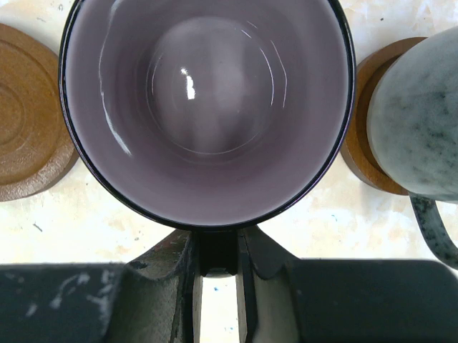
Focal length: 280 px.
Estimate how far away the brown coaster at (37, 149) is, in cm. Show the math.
Actual size ≈ 9.2 cm
Edges: (37, 41), (37, 191)
Apparent size = 191 - 41 = 150 px
Distance = focal length · actual size / apparent size = 280 · 9.2 / 150 = 17.2 cm
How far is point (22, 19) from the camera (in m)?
0.174
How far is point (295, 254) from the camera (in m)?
0.210
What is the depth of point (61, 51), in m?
0.082
